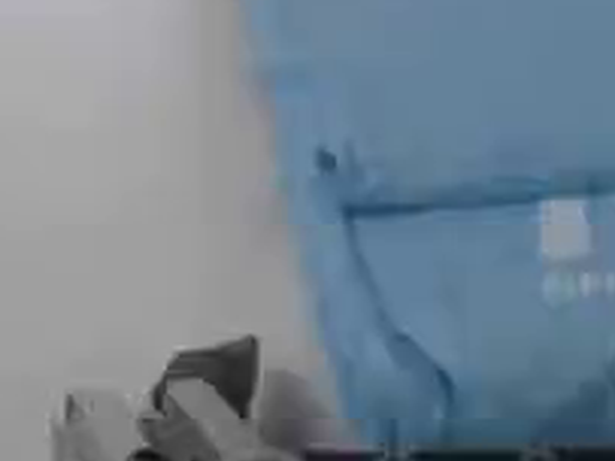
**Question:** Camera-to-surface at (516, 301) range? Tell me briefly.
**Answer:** 258 mm or so.

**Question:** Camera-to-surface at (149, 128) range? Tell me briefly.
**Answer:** 339 mm or so.

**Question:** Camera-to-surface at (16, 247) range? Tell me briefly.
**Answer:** 286 mm or so.

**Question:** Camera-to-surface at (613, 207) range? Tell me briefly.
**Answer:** 295 mm or so.

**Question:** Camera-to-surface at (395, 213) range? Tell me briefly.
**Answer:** 294 mm or so.

